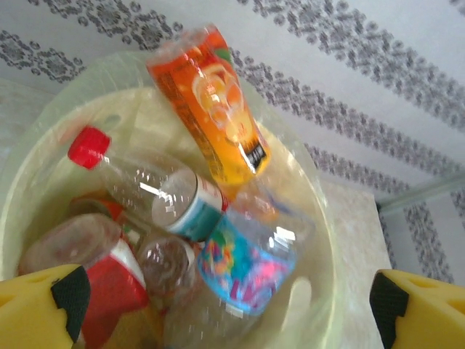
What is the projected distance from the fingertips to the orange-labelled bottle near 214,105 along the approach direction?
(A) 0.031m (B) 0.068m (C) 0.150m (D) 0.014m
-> C
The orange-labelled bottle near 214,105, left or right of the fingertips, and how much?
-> 0.012m left
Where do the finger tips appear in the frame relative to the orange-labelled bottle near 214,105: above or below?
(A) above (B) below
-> B
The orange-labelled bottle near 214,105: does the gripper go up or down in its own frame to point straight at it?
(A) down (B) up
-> B
